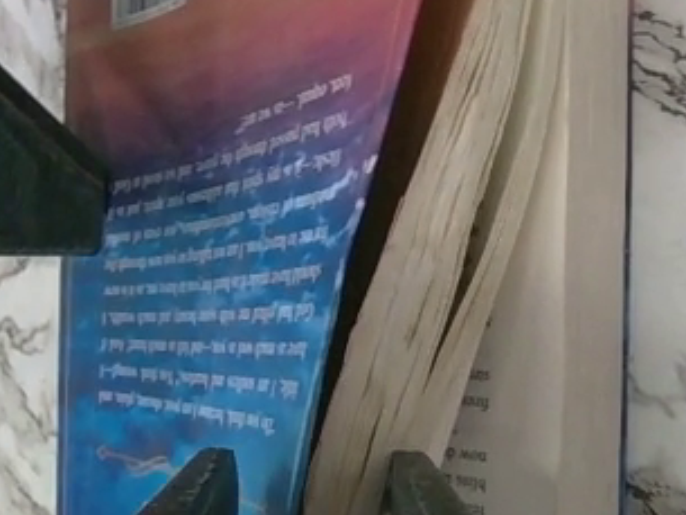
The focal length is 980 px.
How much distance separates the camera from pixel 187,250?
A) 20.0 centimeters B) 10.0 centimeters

A

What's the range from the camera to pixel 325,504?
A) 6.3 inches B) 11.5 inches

A

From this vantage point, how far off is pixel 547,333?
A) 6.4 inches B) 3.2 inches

A

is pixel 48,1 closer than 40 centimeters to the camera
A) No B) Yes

B

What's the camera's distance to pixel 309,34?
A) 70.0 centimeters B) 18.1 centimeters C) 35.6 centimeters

B

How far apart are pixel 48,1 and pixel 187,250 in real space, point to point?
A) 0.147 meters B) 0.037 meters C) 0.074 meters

A

